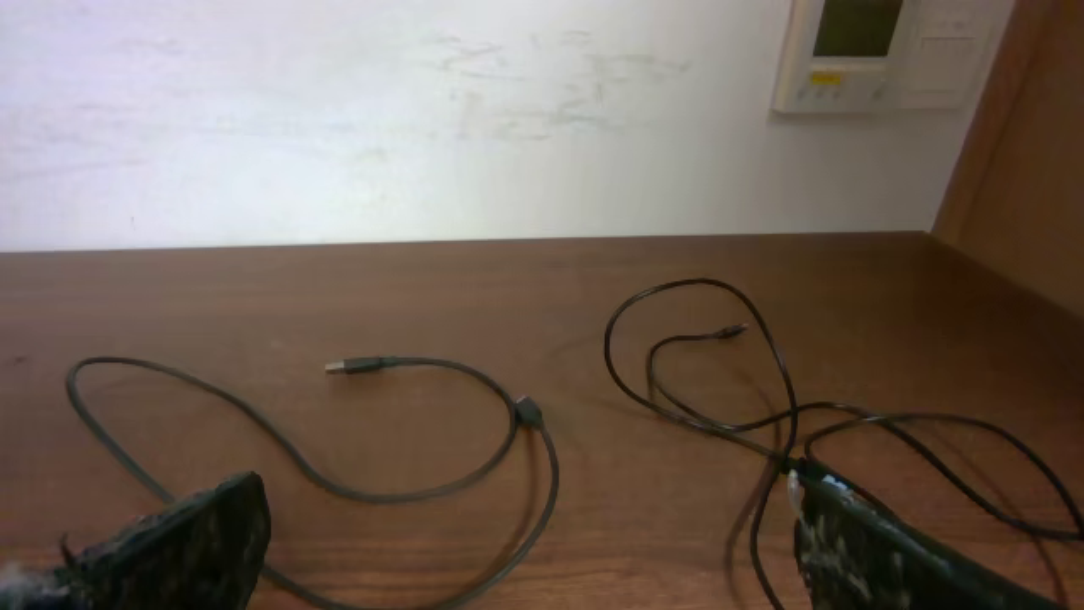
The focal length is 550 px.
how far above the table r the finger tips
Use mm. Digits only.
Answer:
170
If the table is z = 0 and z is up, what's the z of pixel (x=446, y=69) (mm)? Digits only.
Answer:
182
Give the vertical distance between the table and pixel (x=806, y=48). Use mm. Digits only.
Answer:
206
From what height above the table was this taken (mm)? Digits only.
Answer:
247
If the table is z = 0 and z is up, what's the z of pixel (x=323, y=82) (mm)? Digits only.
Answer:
171
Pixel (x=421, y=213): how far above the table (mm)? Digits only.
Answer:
32
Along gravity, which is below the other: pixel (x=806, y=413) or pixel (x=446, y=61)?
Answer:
pixel (x=806, y=413)
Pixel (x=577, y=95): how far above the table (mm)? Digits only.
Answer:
158
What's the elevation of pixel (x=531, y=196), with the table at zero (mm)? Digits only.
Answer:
50
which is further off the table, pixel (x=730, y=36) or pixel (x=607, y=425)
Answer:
pixel (x=730, y=36)
